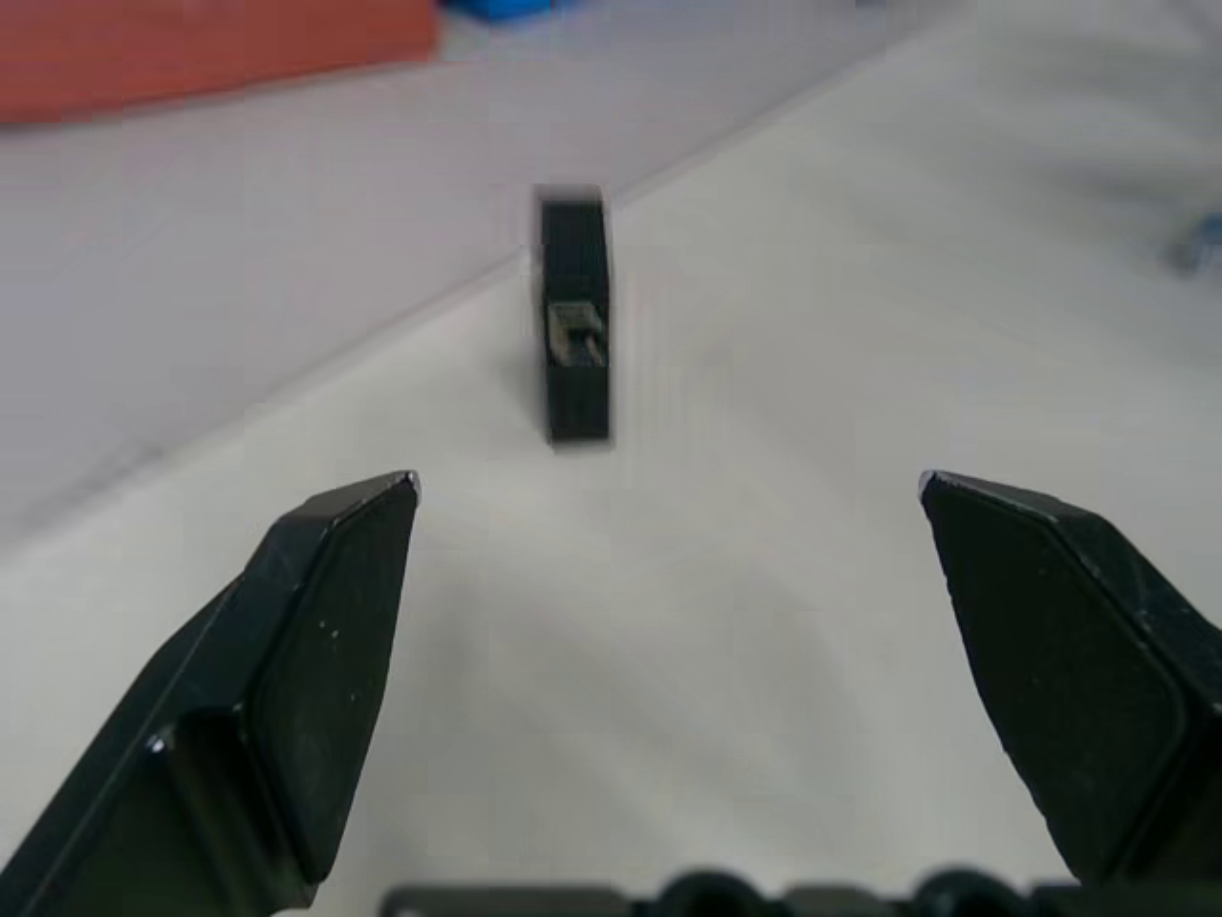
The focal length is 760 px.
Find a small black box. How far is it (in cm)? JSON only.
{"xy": [575, 266], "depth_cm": 18.2}
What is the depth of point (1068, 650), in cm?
7.2
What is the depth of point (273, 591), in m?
0.067
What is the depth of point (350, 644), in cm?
7.5
